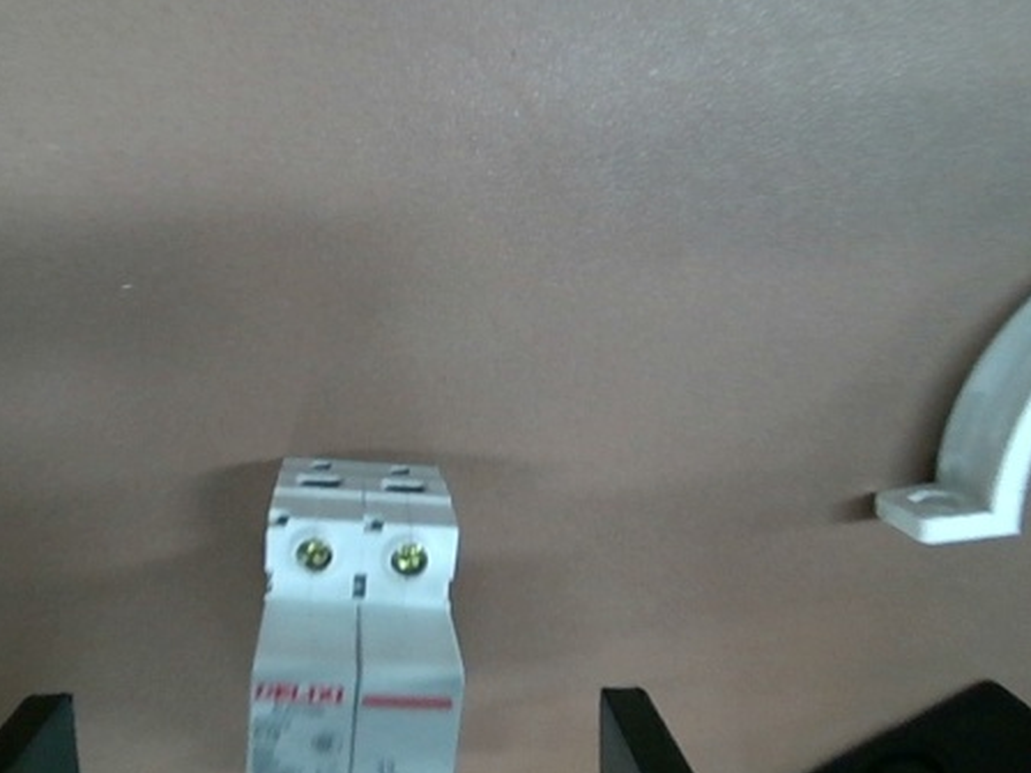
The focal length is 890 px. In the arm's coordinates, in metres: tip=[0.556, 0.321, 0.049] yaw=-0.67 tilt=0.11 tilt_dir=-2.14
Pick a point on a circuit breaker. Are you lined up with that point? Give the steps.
Circuit breaker: pixel (355, 751)
Going straight down, the gripper lands at: (338, 707)
Offset right in the picture ≈ 0.004 m
Offset up in the picture ≈ 0.000 m
Picture right, in the arm's axes = (cos(yaw), sin(yaw)) = (cos(-0.67), sin(-0.67)) = (0.784, -0.621)
Picture up, in the arm's axes = (-sin(yaw), cos(yaw)) = (0.621, 0.784)
Move = offset right × picture right + offset up × picture up = 0.004 × (0.784, -0.621) + 0.000 × (0.621, 0.784) = (0.003, -0.002) m
Target = tip + move = (0.556, 0.321) + (0.003, -0.002) = (0.559, 0.319) m
Distance to move = √(0.003² + (-0.002)²) = 0.004 m
Lined up (within 0.02 m)? 0.004 < 0.02, so yes
